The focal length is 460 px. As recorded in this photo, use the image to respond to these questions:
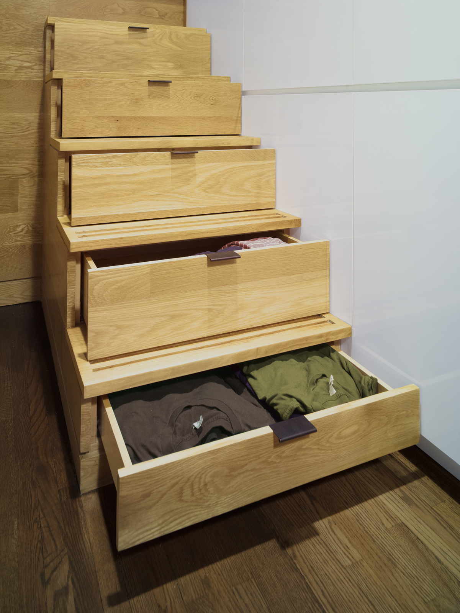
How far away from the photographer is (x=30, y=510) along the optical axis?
0.96 m

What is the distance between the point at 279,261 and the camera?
114 centimetres

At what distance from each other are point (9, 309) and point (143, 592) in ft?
4.61

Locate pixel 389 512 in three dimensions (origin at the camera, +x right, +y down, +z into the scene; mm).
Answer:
(335, 433, 962)

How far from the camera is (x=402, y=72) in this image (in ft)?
3.10

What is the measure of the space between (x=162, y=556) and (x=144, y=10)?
191cm

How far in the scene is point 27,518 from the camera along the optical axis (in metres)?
0.93

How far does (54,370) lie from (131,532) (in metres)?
0.85

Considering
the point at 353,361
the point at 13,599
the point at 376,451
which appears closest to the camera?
the point at 13,599

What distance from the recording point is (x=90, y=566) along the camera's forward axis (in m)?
0.84

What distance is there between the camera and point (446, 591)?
0.80 metres

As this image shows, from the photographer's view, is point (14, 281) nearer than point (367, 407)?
No

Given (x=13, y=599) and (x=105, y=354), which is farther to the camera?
(x=105, y=354)

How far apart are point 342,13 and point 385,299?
0.69 metres

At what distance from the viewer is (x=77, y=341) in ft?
3.53

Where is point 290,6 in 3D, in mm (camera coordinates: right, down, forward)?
(167, -833, 1273)

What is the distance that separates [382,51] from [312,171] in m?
0.33

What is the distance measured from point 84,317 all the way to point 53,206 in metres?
0.50

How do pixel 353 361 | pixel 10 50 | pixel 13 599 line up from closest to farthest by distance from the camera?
pixel 13 599 → pixel 353 361 → pixel 10 50

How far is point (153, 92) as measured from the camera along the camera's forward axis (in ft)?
4.49

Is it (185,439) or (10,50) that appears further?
(10,50)

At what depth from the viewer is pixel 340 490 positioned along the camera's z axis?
102 cm

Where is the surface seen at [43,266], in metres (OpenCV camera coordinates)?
(-0.74, -0.16, 1.83)
